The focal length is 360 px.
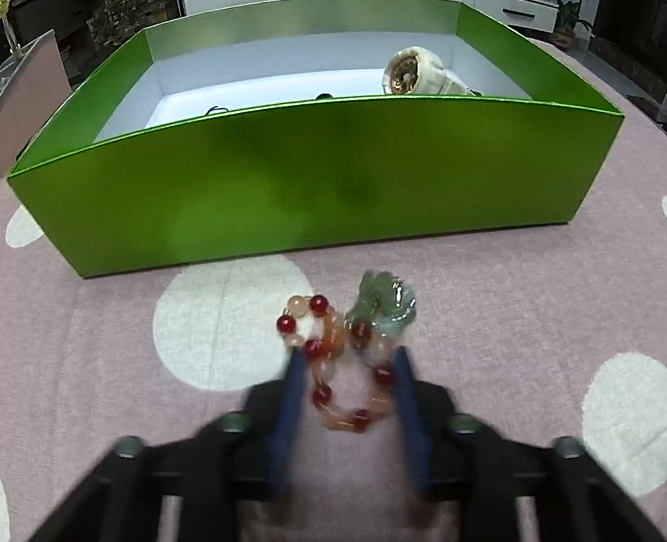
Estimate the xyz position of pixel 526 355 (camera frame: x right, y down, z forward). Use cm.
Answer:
(7.9, 3.5, 12.9)

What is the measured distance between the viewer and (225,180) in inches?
4.86

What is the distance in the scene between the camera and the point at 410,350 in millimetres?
134

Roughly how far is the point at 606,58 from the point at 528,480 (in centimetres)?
301.0

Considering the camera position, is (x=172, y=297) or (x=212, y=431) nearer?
(x=212, y=431)

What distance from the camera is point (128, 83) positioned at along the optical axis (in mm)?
206

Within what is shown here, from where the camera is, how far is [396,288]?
0.456 ft

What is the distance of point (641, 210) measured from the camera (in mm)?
178

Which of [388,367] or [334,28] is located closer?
[388,367]

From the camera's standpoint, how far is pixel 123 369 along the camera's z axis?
0.428 ft

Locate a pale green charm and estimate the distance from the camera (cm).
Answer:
[381,304], 13.5 cm

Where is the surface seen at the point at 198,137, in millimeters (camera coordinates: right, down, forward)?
(-45, -44, 107)

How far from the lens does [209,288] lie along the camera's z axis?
154 millimetres

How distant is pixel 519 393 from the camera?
120 millimetres

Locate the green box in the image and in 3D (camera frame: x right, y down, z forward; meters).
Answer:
(324, 176), at (-0.003, -0.035, 0.129)

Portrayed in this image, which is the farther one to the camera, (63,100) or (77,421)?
(63,100)

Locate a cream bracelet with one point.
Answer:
(413, 73)

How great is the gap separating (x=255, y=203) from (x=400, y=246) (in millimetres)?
70

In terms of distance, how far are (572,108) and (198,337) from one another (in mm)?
180

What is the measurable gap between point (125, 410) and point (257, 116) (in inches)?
4.85
